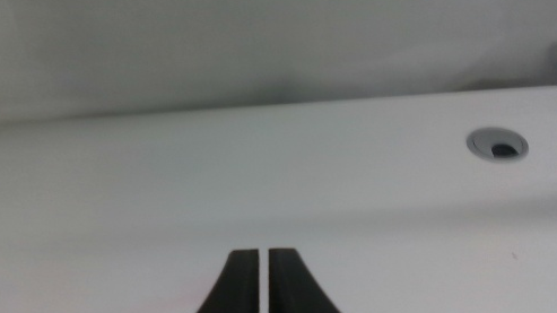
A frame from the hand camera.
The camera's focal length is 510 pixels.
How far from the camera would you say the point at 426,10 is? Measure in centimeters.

59.0 cm

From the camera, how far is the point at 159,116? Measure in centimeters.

60.6 cm

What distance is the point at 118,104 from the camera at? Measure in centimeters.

61.7 cm

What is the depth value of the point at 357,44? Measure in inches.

23.8 in

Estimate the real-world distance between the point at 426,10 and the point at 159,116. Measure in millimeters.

330 mm

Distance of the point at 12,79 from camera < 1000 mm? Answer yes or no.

yes

